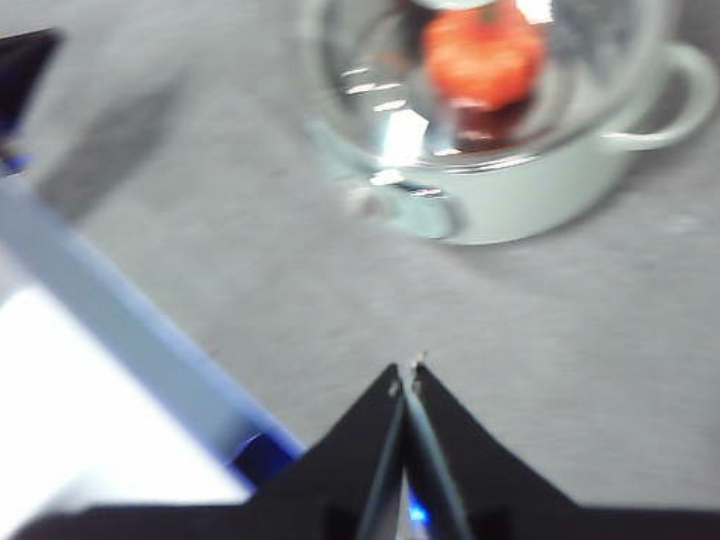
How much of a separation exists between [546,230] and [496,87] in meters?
0.117

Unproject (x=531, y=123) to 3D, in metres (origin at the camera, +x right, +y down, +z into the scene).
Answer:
(0.128, -0.110, 0.472)

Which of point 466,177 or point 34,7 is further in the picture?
point 34,7

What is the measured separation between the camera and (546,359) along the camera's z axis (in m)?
0.445

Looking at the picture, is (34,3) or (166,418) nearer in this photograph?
(166,418)

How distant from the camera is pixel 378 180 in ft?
1.291

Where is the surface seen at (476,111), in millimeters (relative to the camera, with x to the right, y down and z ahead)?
(84, -114, 456)

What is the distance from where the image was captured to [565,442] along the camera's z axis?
0.426 m

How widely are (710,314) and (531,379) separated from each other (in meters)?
0.130

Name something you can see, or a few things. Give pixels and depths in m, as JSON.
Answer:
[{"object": "lid", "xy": [566, 2], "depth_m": 0.466}, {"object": "orange pumpkin", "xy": [481, 54], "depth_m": 0.411}, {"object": "pot", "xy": [509, 188], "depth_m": 0.377}]

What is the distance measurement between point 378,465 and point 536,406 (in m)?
0.373

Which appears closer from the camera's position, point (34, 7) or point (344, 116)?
point (344, 116)

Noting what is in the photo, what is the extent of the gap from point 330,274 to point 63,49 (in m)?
0.372

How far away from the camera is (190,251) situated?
1.775ft

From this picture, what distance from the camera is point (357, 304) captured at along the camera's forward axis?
49.3 centimetres

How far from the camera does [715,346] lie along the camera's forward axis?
42.0cm

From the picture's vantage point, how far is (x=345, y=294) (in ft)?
1.632

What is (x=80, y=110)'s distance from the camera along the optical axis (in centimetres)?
61.8
